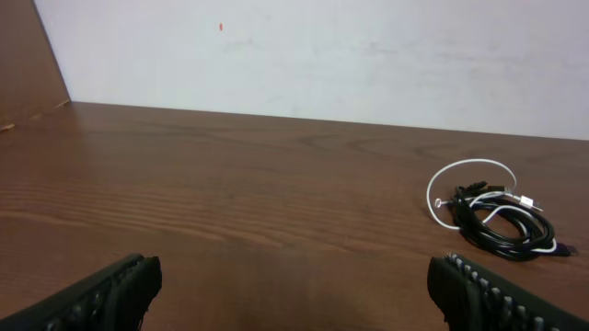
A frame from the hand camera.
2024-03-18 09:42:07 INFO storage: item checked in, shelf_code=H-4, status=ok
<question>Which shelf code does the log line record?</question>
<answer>The log line records shelf code H-4.</answer>
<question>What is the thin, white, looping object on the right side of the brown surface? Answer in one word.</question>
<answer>Cable</answer>
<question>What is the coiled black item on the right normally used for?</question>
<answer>It is normally used to carry power or data between devices.</answer>
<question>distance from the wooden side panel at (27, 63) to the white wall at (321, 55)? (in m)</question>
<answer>0.568 metres</answer>
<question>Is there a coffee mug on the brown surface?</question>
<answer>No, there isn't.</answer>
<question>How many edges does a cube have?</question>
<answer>A cube has twelve edges.</answer>
